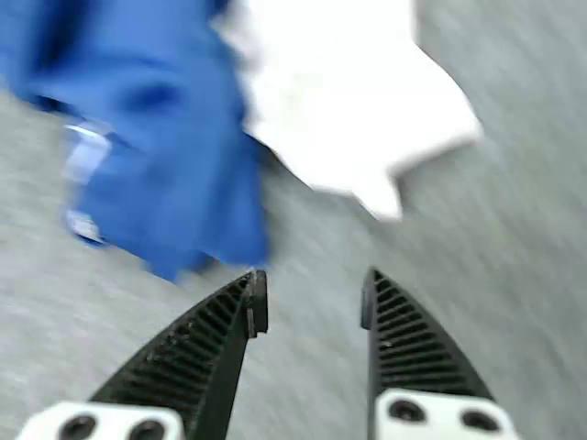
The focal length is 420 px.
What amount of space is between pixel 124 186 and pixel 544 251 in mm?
233

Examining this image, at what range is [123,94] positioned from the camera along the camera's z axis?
23.9 cm

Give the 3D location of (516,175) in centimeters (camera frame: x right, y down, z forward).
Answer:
(12.8, -2.2, 22.9)

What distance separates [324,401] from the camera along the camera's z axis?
0.773ft

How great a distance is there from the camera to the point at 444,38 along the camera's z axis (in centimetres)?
23.5

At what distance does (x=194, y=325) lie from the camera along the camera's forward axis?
0.105m

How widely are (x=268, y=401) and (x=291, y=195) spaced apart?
118mm

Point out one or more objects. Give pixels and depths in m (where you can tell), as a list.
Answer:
- crumpled blue shirt (157,120): 0.237 m
- white shirt (348,92)

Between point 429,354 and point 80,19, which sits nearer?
point 429,354

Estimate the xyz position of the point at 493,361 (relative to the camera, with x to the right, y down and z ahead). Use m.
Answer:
(0.115, 0.080, 0.228)

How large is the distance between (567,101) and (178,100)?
214 mm

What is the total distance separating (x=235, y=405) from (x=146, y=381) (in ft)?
0.569

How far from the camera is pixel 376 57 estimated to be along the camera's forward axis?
228 millimetres

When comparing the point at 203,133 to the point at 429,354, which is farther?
the point at 203,133

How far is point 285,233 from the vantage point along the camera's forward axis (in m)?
0.241

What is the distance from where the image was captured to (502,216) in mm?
230

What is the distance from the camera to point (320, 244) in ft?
0.784
